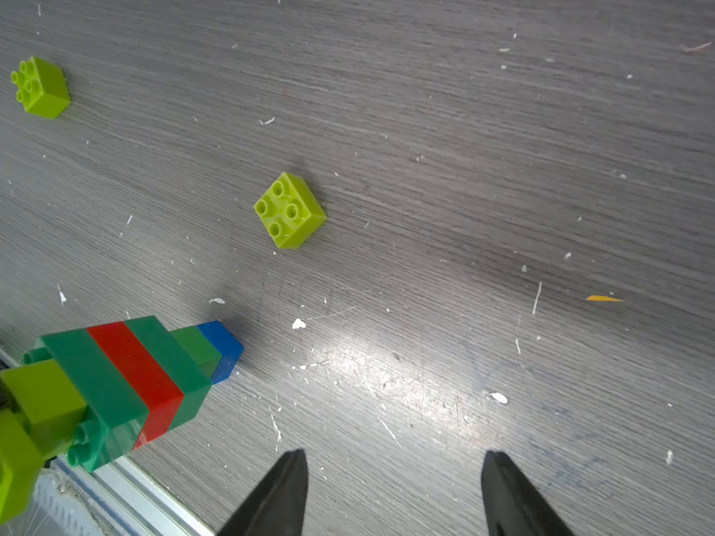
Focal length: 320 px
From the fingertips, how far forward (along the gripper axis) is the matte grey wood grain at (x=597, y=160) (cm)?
10
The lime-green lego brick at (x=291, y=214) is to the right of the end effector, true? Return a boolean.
False
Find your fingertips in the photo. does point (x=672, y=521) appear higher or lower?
Lower
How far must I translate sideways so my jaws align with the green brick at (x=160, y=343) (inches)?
6 left
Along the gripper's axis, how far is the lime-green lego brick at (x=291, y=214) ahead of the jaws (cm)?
14
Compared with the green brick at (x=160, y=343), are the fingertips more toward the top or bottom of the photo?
Bottom
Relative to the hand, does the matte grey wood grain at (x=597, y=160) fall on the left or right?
right
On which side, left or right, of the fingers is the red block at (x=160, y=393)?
left
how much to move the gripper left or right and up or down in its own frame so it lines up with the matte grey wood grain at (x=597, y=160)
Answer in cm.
9 right and 7 up
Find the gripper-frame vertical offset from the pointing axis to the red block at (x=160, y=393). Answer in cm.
4 down
